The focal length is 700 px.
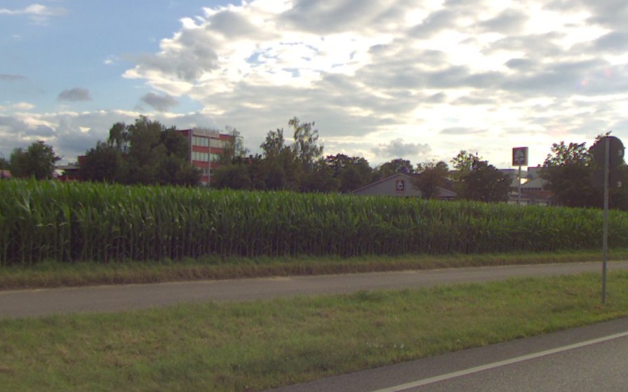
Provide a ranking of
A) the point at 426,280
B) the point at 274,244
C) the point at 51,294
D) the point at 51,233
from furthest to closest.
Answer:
the point at 274,244
the point at 426,280
the point at 51,233
the point at 51,294

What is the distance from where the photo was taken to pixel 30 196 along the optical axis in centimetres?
1474

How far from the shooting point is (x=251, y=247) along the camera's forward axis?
59.6ft

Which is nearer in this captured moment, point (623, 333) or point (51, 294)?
point (623, 333)

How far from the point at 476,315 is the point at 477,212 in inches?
593

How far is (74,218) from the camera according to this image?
1529cm

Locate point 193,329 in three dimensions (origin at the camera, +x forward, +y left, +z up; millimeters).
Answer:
(9481, 1670, -1775)

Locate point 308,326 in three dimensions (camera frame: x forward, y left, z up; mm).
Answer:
(10336, 90, -1879)

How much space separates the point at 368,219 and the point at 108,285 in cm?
905

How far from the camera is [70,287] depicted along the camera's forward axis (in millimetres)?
12954

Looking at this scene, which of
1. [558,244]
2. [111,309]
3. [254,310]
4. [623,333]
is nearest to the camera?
[623,333]

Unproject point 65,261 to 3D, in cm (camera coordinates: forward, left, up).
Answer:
(1525, 556, -140)

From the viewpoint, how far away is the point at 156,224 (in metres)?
16.3

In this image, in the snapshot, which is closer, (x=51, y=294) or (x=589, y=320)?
(x=589, y=320)

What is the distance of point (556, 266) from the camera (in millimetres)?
24002

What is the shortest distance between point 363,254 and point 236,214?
474 centimetres

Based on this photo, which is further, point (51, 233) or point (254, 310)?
point (51, 233)

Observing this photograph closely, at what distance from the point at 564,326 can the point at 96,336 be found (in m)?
6.62

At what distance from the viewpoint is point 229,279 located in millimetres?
15605

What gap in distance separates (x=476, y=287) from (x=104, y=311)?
898 centimetres

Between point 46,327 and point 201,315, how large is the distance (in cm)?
238

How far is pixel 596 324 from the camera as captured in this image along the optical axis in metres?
10.5

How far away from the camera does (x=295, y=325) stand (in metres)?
10.6
